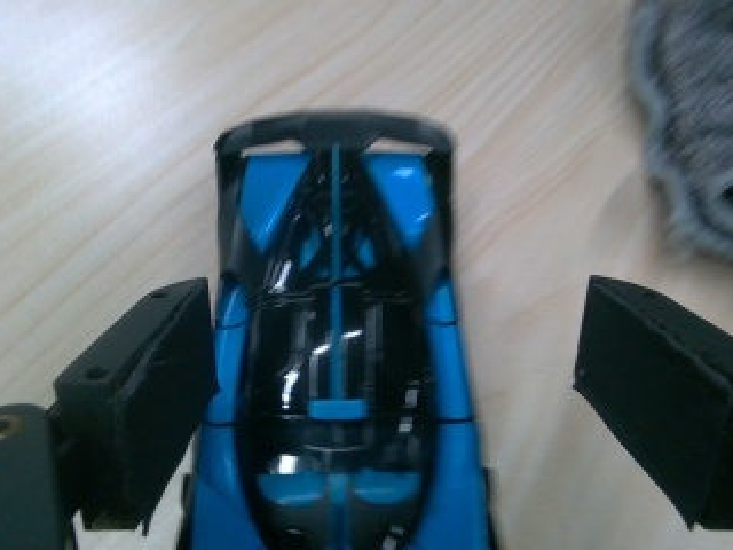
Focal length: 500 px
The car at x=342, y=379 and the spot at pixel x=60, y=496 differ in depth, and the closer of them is the spot at pixel x=60, y=496.
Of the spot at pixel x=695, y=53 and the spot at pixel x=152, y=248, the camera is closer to the spot at pixel x=152, y=248.
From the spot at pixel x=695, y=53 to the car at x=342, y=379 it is 19.3 cm.
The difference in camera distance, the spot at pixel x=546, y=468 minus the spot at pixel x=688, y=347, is 6.4 cm.
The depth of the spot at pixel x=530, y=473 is 13.3 cm.
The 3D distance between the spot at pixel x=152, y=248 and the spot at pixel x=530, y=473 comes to 13.2 cm.
